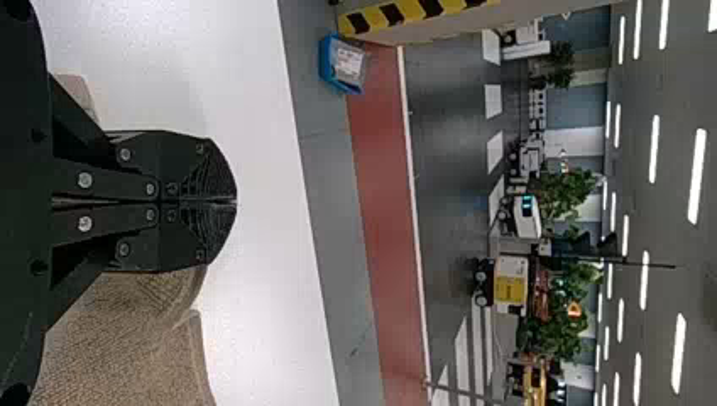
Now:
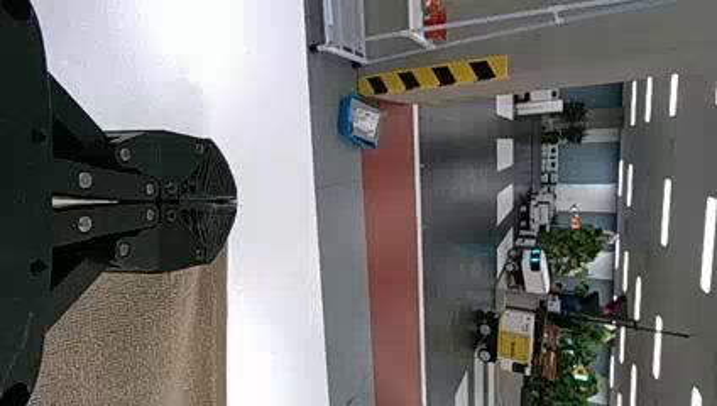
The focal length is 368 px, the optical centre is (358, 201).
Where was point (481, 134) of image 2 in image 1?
[467, 80]
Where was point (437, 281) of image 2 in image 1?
[432, 232]
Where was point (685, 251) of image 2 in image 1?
[671, 187]
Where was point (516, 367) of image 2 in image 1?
[512, 309]
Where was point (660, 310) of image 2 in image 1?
[647, 245]
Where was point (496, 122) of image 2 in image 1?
[483, 68]
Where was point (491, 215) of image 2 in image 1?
[482, 163]
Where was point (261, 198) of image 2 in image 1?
[212, 75]
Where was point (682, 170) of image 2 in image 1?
[671, 104]
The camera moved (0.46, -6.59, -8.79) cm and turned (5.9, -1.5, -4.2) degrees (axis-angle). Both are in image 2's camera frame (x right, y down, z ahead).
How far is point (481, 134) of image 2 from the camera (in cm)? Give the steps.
In image 1: (467, 80)
Lens distortion: small
Corrected for the turn = (467, 80) rotated by (-5.9, 1.5, 4.2) degrees = (482, 128)
Shift in y = 128 - 134 = -6 px, too small to triangulate
Estimated depth ≈ 508.1 cm
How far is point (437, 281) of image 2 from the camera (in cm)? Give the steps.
In image 1: (432, 232)
Lens distortion: small
Corrected for the turn = (432, 232) rotated by (-5.9, 1.5, 4.2) degrees = (439, 277)
Shift in y = 277 - 281 = -4 px, too small to triangulate
Estimated depth ≈ 347.0 cm
